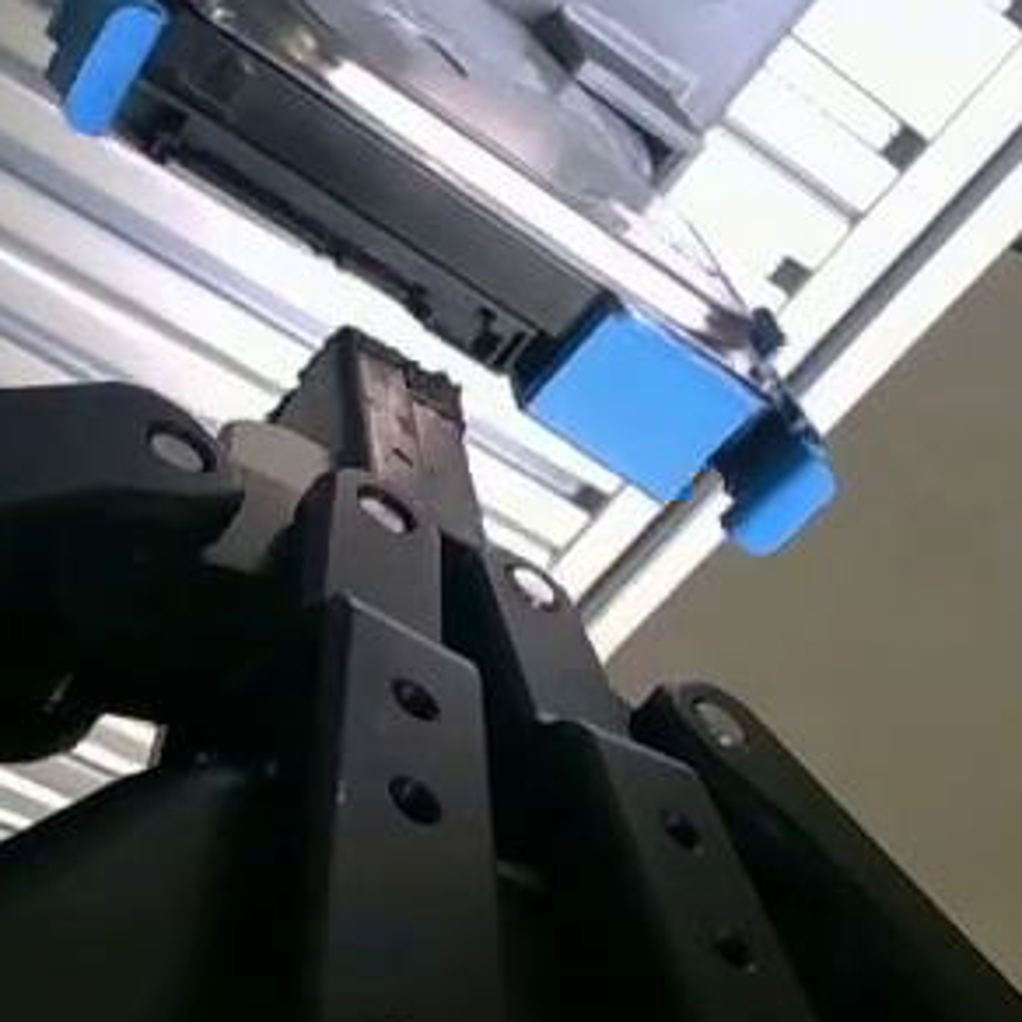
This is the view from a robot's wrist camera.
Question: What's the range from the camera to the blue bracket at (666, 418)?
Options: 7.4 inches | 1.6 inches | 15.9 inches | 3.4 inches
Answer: 7.4 inches

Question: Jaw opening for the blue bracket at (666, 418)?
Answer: 0.8 inches

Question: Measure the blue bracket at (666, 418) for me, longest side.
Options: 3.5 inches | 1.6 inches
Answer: 1.6 inches

